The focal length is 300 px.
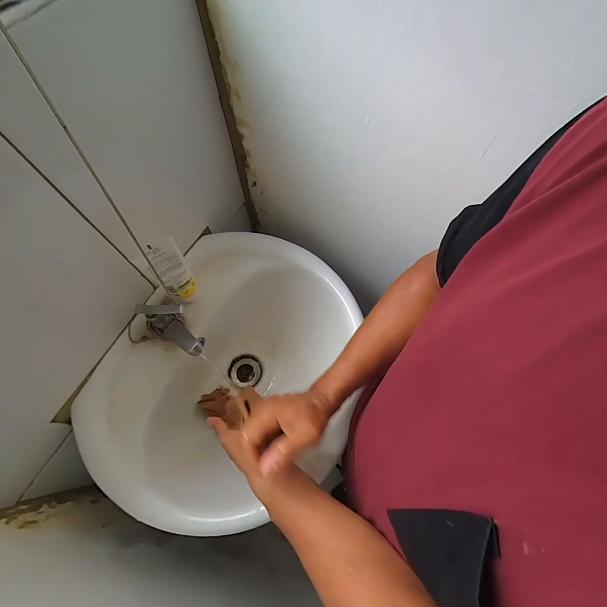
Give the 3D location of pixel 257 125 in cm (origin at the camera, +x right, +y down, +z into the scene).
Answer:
(-6.9, -26.4, 44.6)

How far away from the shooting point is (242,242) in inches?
22.30

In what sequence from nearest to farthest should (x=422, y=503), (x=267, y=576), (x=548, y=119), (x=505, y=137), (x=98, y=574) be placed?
(x=422, y=503) < (x=548, y=119) < (x=505, y=137) < (x=98, y=574) < (x=267, y=576)

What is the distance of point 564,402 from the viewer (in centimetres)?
15.3

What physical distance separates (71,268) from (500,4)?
1.877 ft

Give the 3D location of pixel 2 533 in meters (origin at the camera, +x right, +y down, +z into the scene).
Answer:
(-0.384, 0.293, 0.385)

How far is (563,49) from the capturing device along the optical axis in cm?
23.6

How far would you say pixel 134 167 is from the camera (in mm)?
572

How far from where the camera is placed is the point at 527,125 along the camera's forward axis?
0.29 m

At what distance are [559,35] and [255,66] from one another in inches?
11.78

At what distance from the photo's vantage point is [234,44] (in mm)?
351

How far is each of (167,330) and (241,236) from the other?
214 millimetres

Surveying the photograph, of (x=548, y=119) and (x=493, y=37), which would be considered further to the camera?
(x=548, y=119)

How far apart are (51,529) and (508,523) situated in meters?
0.59

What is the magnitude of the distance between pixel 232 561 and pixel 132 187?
771 millimetres

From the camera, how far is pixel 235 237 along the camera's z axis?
1.859 ft

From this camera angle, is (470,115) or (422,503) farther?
(470,115)

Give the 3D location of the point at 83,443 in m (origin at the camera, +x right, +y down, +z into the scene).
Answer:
(-0.320, 0.203, 0.439)

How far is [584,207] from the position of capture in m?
0.17

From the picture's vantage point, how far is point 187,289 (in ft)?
1.59

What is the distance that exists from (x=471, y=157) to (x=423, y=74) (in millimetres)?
102

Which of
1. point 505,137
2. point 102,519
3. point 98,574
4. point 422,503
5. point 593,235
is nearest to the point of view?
point 593,235

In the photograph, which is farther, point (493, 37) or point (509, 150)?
point (509, 150)
